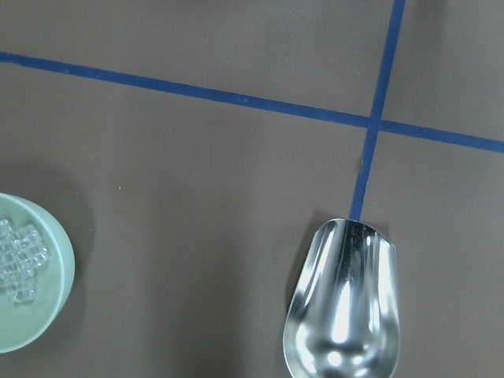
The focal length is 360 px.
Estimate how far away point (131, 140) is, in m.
0.342
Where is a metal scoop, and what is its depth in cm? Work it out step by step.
Position in the image: (342, 323)
Opposite edges: (293, 298), (397, 298)
Size in pixels = 397 − 293 = 104 px
Physical size ≈ 9.1 cm
Depth = focal length × physical size / size in pixels = 360 × 9.1 / 104 = 31.5 cm
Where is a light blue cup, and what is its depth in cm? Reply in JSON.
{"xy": [24, 320], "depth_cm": 33.7}
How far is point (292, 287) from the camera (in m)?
0.340
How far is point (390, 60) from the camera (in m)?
0.325
